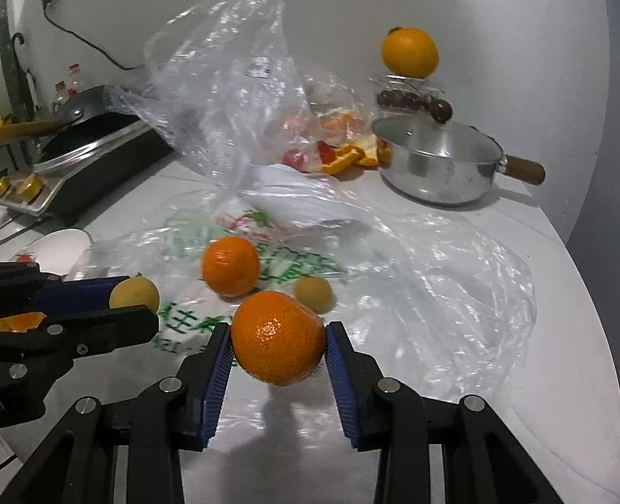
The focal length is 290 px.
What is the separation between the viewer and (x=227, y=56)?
0.29m

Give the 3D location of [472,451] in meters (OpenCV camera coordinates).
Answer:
(0.041, 0.048, 0.051)

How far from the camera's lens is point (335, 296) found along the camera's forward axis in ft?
0.69

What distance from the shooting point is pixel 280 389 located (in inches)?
6.31

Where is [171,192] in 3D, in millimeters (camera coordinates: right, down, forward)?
(-191, -83, 368)

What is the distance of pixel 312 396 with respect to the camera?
156 mm

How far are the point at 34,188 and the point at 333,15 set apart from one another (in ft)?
1.94

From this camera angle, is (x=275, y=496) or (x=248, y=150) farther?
(x=248, y=150)

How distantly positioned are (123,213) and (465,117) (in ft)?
2.12

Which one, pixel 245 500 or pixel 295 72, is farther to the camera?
pixel 295 72

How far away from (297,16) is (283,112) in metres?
0.33

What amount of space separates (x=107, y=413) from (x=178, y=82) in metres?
0.36

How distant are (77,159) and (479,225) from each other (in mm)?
526

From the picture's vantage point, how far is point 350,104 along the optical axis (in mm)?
404

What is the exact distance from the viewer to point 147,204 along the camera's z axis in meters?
0.35

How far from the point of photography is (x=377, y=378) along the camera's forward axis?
8.5 cm

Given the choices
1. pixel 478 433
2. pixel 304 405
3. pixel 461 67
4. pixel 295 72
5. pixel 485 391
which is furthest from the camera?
pixel 461 67

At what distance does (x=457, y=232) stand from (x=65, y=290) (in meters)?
0.23

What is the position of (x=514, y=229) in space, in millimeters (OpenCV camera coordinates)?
(235, -25, 275)

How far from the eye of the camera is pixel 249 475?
0.12 meters

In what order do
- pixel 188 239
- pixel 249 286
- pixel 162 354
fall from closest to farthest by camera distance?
pixel 162 354
pixel 249 286
pixel 188 239

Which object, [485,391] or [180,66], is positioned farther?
[180,66]

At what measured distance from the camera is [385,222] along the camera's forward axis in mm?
195
